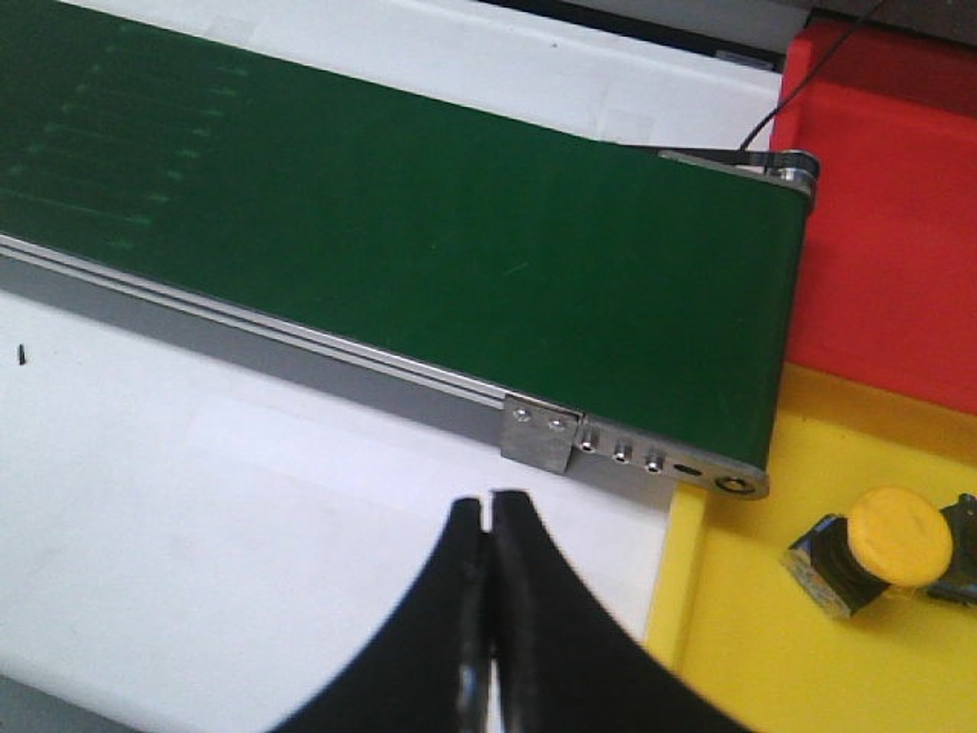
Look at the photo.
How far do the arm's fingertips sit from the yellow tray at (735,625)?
27cm
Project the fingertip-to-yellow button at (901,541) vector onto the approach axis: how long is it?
15cm
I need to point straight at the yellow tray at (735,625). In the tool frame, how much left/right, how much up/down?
11cm to the right, 17cm down
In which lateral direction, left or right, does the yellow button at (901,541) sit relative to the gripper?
right
